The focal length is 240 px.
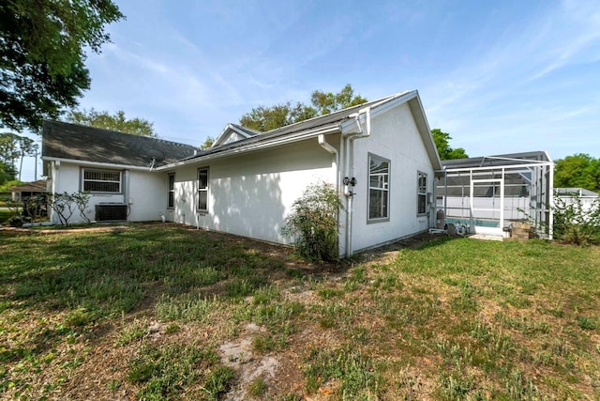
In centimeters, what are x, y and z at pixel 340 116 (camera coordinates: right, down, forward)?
(108, -220, 636)

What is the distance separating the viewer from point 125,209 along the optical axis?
11.6 metres

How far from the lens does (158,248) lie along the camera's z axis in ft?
19.7

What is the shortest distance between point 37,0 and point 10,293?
6.67m

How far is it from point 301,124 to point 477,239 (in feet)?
24.0

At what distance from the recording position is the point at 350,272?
4613 millimetres

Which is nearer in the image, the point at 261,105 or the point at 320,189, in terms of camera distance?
the point at 320,189

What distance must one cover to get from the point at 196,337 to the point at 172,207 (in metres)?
11.2

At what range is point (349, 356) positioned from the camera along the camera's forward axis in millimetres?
2156

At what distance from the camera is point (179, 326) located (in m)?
2.59

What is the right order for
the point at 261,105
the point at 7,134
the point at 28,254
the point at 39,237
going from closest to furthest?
the point at 28,254
the point at 39,237
the point at 261,105
the point at 7,134

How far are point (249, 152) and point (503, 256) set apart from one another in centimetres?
717

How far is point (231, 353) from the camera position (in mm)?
2199

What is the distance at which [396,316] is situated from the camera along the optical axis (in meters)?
2.93

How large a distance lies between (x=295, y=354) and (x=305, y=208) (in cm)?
324

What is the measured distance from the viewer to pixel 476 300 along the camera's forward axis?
3441mm

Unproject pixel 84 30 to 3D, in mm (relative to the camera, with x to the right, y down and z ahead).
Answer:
(-6028, -4754, 6762)

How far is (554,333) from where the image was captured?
8.63 feet

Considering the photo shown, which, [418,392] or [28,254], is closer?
[418,392]

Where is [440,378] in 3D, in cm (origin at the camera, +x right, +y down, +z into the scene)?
(111, 141, 191)

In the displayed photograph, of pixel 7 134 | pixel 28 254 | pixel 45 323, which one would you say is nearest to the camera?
pixel 45 323

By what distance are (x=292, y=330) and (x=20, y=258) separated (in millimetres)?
5976

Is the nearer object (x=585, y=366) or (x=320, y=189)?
(x=585, y=366)
